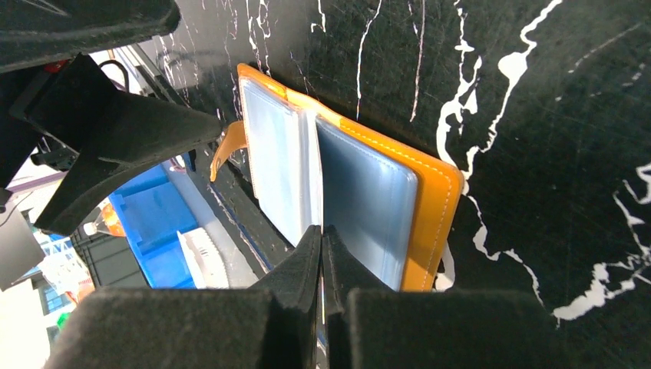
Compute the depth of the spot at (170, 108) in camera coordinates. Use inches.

8.6 in

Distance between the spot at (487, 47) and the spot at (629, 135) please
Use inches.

1.5 in

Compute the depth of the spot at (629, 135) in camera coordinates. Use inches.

2.9 in

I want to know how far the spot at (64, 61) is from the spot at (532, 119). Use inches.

9.0 in

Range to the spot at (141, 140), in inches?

8.2 in

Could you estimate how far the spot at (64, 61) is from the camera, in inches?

7.2 in

